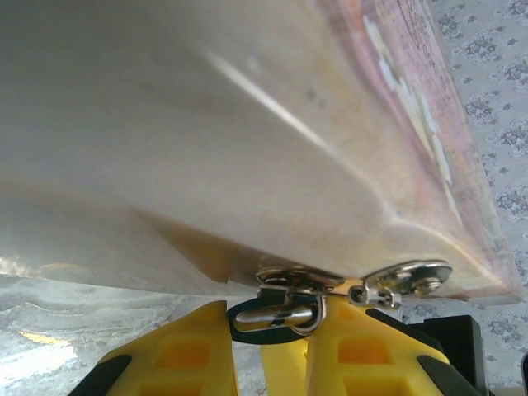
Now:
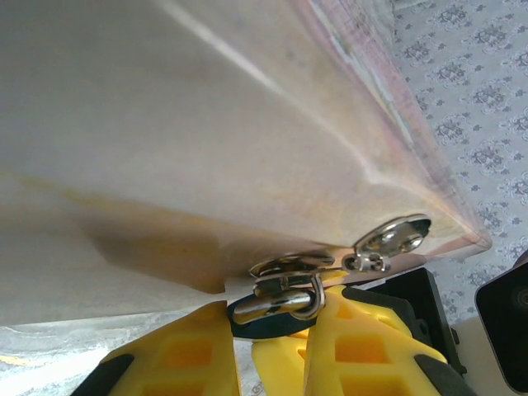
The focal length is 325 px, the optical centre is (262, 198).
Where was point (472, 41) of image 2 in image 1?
[509, 9]
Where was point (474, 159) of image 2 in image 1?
[505, 138]
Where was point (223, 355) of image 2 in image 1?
on the gripper
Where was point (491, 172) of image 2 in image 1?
[523, 152]
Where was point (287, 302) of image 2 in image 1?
moved
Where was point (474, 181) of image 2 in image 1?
[505, 162]
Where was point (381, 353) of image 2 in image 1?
on the gripper
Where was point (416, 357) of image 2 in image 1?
on the gripper
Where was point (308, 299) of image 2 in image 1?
moved
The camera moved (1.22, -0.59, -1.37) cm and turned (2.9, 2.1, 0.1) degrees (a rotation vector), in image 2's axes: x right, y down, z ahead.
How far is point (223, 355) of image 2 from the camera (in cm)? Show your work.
Same point in image 1: it moves with the camera, so can't triangulate
Depth ~ 6.3 cm
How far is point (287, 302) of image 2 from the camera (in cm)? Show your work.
Same point in image 1: it moved, so can't triangulate
Depth ~ 7.5 cm
